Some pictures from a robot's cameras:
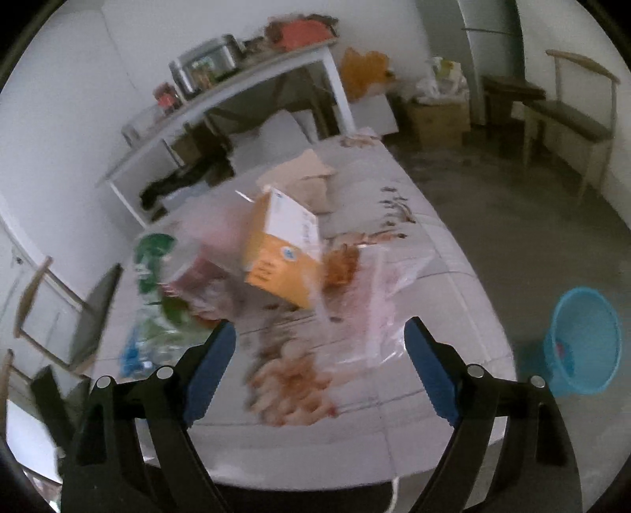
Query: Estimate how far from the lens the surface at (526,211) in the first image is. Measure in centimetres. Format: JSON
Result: {"result_cm": 73.8}
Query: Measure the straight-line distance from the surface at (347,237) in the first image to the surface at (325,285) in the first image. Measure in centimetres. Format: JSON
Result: {"result_cm": 6.6}
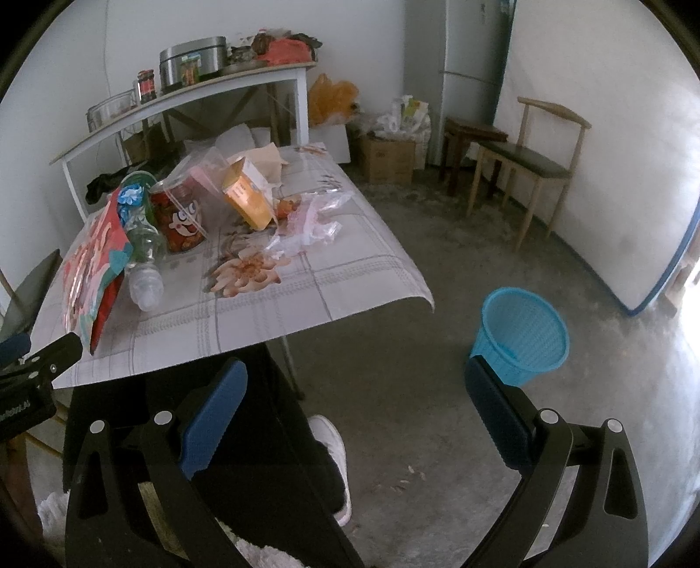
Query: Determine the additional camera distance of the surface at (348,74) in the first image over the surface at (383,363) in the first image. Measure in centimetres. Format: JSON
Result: {"result_cm": 98.6}
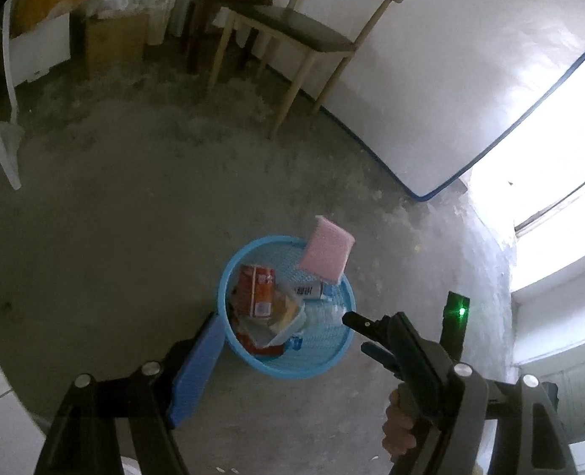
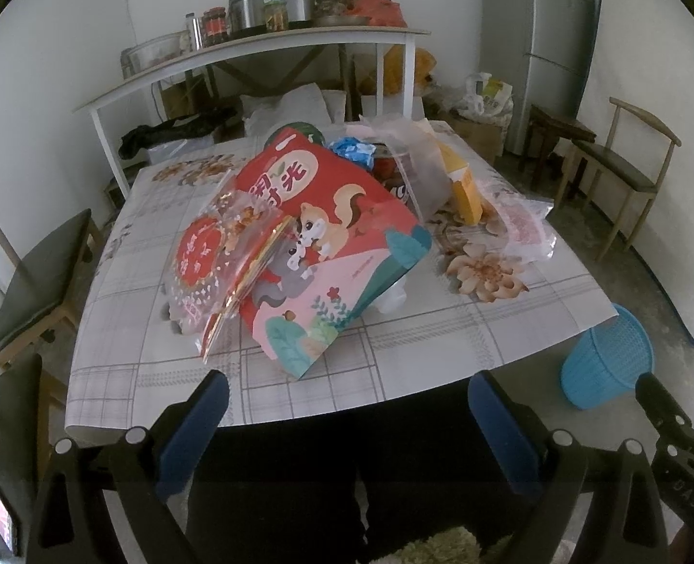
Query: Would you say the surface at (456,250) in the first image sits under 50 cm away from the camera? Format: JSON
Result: {"result": true}
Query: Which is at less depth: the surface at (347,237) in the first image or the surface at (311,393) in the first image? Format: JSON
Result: {"result": "surface at (311,393) in the first image"}
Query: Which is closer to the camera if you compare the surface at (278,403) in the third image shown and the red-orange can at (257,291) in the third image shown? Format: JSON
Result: {"result": "red-orange can at (257,291) in the third image shown"}
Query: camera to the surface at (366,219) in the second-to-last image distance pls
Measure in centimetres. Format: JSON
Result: {"result_cm": 92.8}
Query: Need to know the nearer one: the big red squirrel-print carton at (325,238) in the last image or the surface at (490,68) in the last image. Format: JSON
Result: {"result": "big red squirrel-print carton at (325,238) in the last image"}
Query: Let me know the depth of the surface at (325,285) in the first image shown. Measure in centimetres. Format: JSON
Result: {"result_cm": 23.7}
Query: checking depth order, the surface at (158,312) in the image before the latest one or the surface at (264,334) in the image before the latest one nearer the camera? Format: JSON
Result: {"result": "surface at (264,334) in the image before the latest one"}
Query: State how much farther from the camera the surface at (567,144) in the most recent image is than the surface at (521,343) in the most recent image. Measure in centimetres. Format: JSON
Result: {"result_cm": 84.2}
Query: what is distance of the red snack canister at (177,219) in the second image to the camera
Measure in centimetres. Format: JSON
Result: {"result_cm": 27.3}
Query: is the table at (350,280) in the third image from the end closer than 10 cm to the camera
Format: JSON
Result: {"result": false}
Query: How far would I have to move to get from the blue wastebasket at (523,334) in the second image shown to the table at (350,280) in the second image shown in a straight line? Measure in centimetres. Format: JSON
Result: {"result_cm": 63.8}
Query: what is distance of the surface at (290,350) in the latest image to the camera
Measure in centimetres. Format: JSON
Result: {"result_cm": 19.6}
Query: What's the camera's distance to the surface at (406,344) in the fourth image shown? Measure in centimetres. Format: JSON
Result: {"result_cm": 21.6}
